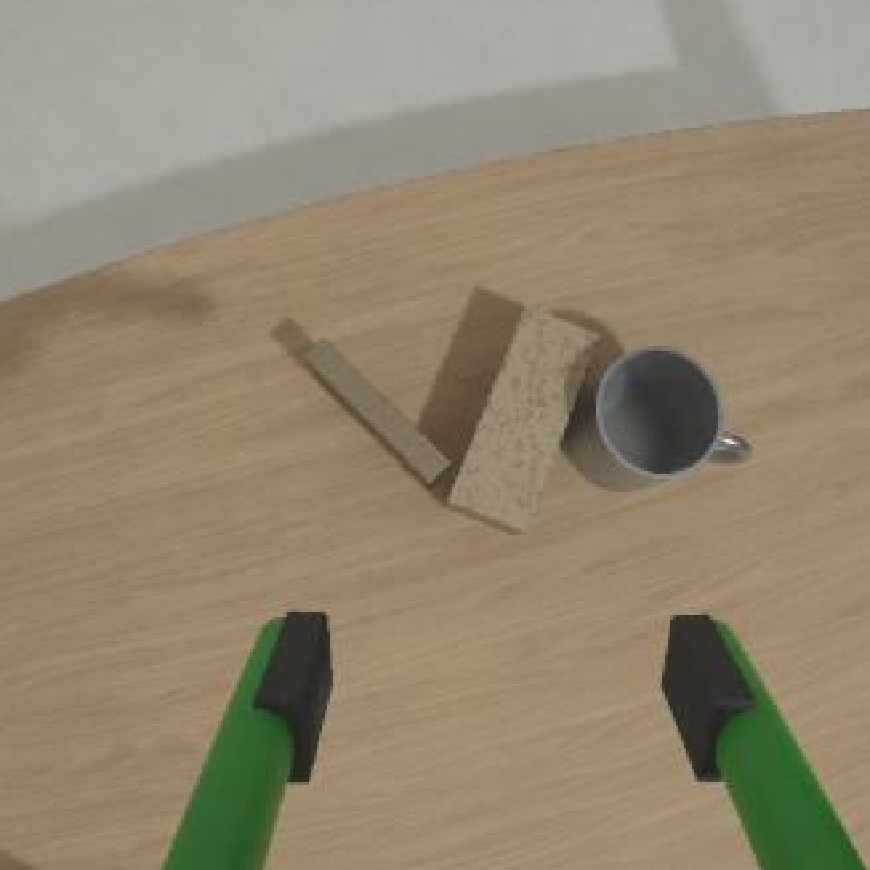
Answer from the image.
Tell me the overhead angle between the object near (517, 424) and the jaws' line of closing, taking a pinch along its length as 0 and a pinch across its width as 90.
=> 69 degrees
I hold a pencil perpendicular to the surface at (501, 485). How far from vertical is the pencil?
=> 0 degrees
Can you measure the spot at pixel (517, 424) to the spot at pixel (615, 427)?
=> 10 cm
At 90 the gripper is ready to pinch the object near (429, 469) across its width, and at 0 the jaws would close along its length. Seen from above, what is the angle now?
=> 44 degrees
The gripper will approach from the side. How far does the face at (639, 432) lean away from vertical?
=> 90 degrees
